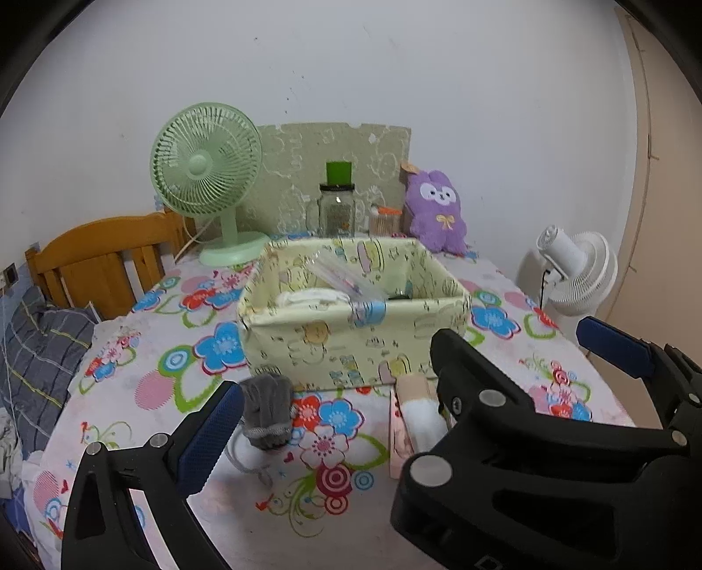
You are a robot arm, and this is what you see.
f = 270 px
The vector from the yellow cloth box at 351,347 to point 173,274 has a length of 451 millimeters.
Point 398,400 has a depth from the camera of 230 millimeters.
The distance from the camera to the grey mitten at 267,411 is 184 millimeters.
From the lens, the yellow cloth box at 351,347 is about 218 millimeters away.
